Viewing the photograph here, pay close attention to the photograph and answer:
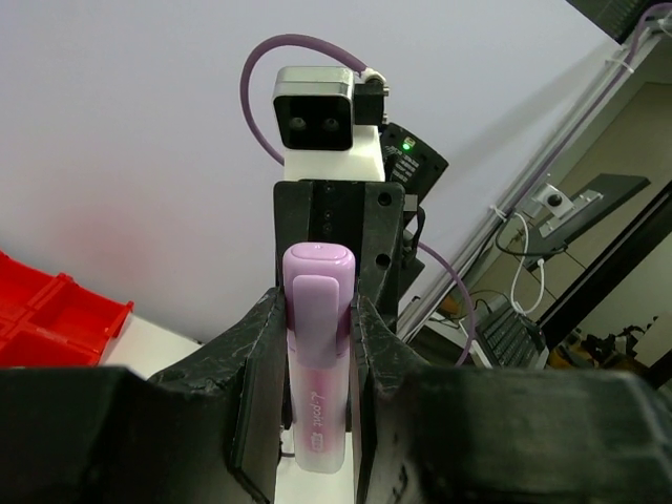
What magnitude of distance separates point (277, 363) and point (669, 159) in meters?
3.879

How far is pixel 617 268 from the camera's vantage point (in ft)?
10.191

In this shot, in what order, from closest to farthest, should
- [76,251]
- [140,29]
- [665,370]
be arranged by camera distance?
[140,29] < [76,251] < [665,370]

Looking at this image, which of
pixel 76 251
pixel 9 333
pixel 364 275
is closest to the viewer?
pixel 364 275

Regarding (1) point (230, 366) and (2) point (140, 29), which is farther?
(2) point (140, 29)

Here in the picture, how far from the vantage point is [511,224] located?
781 mm

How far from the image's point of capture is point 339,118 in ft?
0.729

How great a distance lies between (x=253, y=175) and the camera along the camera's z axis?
0.754 meters

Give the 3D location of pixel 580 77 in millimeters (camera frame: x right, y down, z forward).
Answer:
(415, -303, 693)

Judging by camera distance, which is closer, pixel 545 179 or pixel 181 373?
pixel 181 373

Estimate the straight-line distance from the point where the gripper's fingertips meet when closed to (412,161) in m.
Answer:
0.183

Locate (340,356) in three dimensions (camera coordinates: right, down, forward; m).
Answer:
(0.002, 0.036, 0.148)

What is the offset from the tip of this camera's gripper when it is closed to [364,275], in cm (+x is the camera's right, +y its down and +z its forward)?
(2.1, -0.7, 6.1)

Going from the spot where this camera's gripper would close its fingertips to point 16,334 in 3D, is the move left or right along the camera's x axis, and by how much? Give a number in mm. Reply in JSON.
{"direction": "left", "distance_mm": 445}

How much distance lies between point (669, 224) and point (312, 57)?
3.329 meters

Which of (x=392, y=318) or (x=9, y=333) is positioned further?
(x=9, y=333)

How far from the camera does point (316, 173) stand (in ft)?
0.799

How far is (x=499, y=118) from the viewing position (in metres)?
0.714

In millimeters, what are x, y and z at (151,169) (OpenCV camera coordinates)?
(-335, -157, 746)

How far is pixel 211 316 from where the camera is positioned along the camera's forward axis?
2.899ft

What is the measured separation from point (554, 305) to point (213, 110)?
3367 mm

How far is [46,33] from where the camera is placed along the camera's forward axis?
2.129 feet

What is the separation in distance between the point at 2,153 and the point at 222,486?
2.947 feet

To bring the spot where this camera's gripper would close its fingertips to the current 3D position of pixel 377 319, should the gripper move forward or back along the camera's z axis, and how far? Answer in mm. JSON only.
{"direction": "back", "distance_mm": 36}

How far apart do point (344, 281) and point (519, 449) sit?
0.103 meters

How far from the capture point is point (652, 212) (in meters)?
2.941

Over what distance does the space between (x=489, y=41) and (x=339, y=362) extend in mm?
686
